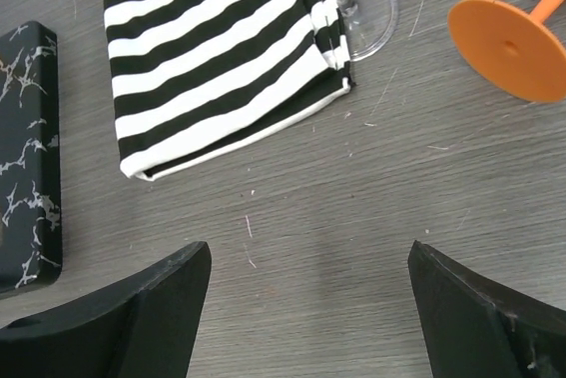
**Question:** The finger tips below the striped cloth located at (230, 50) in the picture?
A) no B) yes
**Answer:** B

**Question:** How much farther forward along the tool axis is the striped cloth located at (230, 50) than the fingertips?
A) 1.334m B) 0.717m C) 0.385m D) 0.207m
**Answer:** D

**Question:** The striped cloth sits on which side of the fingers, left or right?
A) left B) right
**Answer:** A

